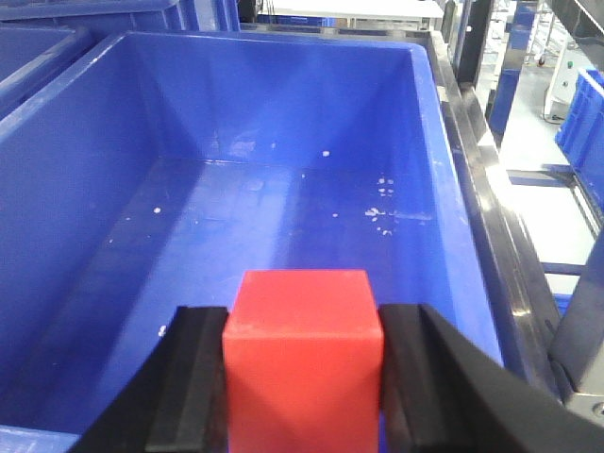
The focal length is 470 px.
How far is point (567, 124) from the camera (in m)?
0.97
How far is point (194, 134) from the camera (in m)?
0.60
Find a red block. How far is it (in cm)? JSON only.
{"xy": [304, 330], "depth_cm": 9.3}
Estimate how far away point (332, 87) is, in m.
0.55
